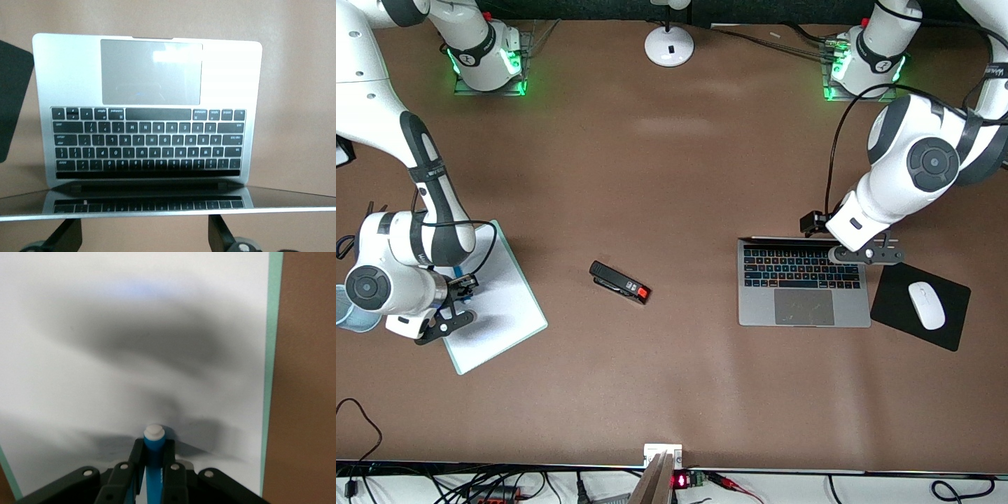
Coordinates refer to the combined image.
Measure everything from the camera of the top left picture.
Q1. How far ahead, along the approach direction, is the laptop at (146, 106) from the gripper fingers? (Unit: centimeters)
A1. 14.4 centimeters

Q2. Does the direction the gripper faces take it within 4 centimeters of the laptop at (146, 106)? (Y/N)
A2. N

